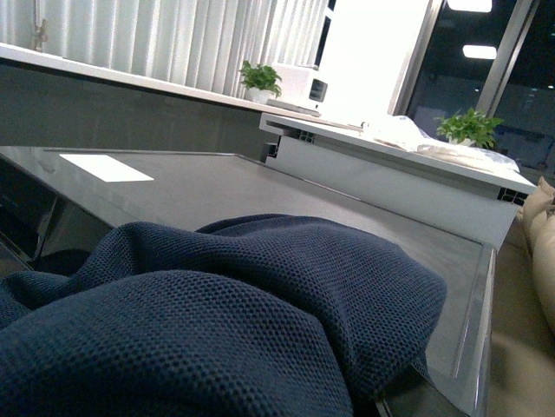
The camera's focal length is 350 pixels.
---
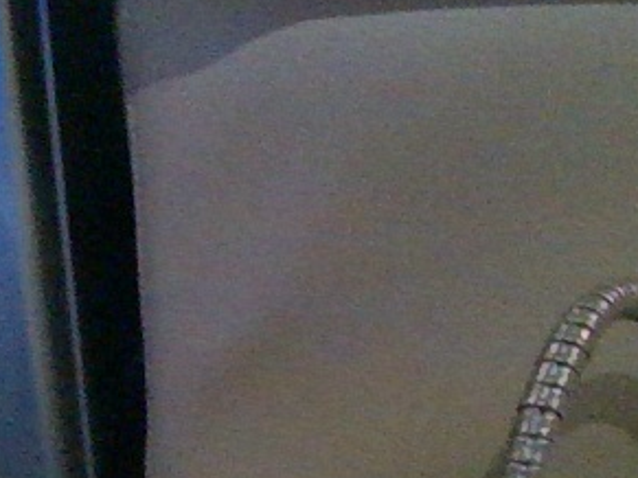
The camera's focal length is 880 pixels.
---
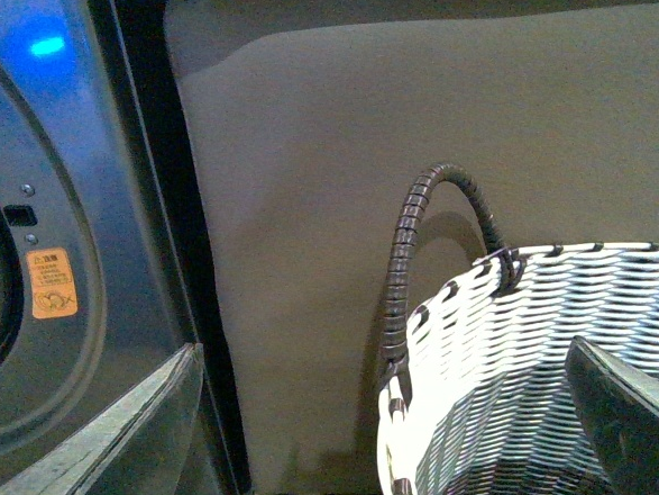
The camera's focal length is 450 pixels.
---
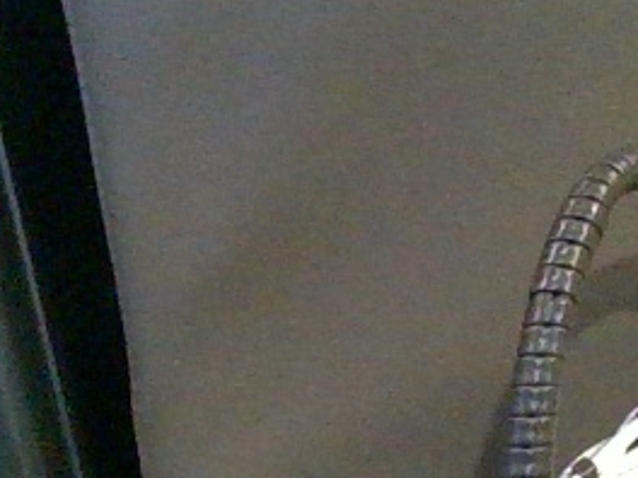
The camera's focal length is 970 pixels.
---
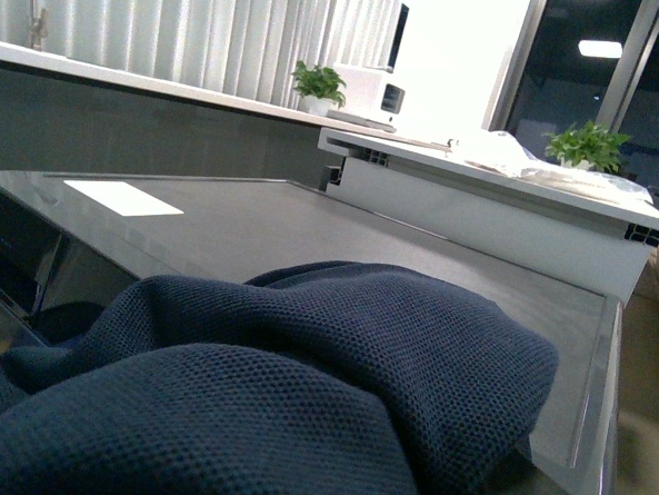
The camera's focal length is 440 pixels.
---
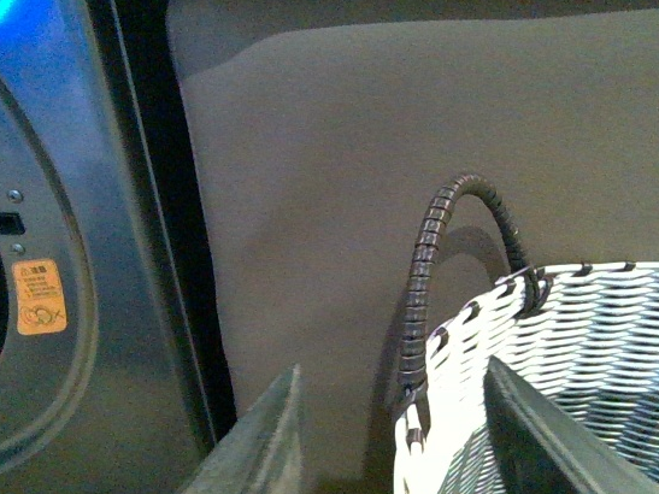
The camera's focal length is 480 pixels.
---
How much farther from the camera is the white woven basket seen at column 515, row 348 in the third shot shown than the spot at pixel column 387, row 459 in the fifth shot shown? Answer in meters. 0.303 m
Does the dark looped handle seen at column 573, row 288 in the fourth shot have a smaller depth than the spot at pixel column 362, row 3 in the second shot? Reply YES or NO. YES
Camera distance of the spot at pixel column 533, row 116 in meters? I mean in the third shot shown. 0.286 m
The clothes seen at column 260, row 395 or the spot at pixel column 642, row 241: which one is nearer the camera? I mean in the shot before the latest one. the clothes seen at column 260, row 395
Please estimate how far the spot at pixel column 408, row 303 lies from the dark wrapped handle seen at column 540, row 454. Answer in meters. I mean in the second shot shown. 0.111 m
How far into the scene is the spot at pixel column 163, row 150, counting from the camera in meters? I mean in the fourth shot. 0.313 m
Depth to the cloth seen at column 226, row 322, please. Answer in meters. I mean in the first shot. 0.061 m
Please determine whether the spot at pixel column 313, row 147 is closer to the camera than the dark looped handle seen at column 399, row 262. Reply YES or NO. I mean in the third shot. NO
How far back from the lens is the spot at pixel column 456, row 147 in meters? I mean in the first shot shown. 0.725 m
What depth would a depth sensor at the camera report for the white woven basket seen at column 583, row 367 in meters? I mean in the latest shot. 0.362 m
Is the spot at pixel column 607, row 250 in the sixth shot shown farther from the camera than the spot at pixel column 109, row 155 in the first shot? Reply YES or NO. NO
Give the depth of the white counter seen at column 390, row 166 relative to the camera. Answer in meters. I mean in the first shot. 0.755 m
